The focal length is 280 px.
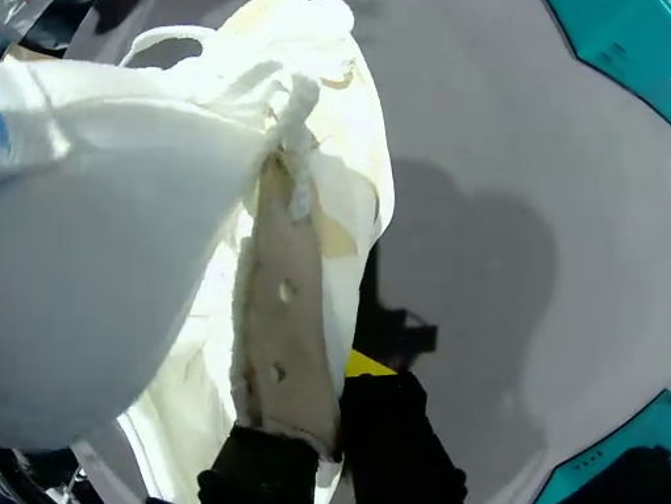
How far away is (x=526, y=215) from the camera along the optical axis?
149mm

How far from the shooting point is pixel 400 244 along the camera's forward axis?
0.504ft

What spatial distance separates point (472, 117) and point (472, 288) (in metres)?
0.108

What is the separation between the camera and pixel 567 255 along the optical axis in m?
0.148

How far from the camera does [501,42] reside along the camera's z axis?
145 mm

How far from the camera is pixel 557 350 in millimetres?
149

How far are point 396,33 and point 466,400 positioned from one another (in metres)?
0.258

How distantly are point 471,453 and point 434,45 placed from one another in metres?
0.303

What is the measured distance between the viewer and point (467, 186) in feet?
0.495

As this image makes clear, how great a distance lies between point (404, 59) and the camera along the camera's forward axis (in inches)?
5.91

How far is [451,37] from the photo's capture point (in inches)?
5.82

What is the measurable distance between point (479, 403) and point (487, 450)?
0.184ft

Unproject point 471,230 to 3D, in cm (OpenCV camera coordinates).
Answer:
(8.1, -1.2, 15.1)

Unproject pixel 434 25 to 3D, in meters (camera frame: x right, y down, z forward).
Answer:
(0.076, -0.169, 0.148)

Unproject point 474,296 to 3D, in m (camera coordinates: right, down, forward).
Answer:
(0.084, 0.027, 0.152)

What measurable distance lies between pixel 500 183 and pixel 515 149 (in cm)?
3.0

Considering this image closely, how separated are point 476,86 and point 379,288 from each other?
15.2 cm

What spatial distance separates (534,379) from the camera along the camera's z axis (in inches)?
5.93
